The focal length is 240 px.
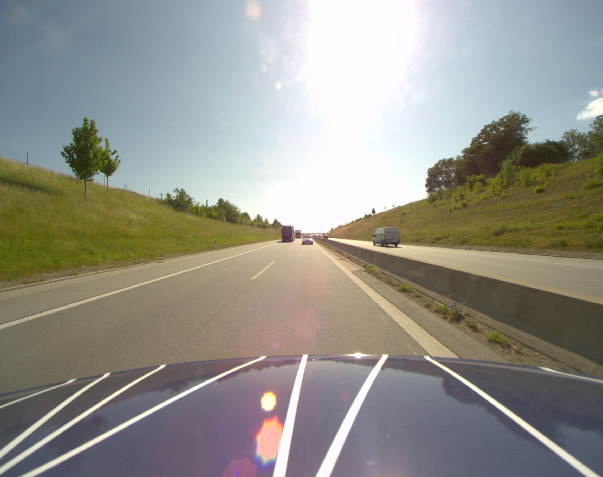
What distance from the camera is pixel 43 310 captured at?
19.8 feet

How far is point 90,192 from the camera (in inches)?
1007

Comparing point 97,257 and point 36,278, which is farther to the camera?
point 97,257

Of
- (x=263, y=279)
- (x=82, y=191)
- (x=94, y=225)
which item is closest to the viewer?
(x=263, y=279)

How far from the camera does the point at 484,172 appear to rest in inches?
2655

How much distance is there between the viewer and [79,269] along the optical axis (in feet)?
38.4

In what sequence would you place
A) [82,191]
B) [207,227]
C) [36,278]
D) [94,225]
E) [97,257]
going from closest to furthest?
[36,278] < [97,257] < [94,225] < [82,191] < [207,227]

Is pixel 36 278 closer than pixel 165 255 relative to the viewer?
Yes

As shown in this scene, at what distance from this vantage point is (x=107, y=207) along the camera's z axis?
70.7 feet

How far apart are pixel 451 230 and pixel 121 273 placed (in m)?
38.6

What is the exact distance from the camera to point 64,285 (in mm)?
9172

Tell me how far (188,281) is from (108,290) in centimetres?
239

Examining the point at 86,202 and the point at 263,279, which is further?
the point at 86,202

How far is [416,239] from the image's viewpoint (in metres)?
39.6

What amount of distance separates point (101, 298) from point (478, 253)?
23029mm

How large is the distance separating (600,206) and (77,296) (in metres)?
34.9

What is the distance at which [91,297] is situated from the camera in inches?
278

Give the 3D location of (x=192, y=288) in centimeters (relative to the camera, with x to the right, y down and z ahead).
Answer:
(-362, 165, 789)

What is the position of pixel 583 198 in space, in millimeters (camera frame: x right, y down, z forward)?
(27824, -3889, 22808)

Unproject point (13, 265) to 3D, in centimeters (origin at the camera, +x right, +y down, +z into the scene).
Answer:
(-1175, 109, 987)

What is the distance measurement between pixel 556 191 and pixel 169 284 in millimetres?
42132

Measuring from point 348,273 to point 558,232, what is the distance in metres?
21.2

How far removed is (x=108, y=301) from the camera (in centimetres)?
662
